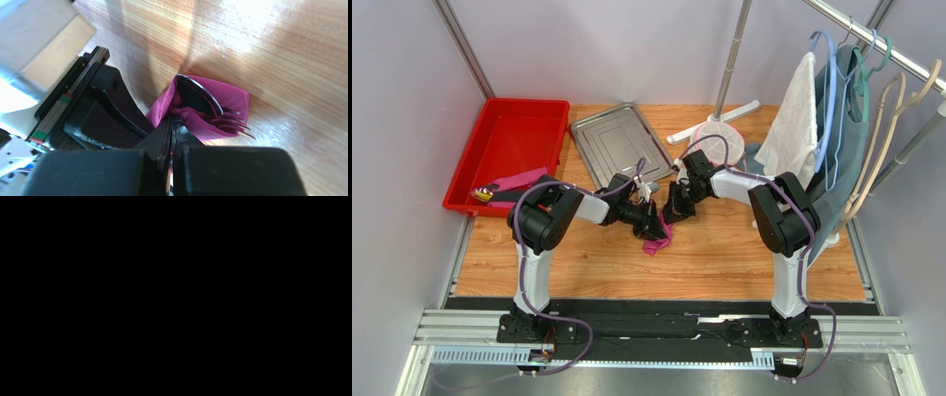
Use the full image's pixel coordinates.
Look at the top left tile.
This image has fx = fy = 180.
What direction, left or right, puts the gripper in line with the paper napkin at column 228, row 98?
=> Right.
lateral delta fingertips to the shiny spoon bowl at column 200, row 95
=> Right 1.9 cm.
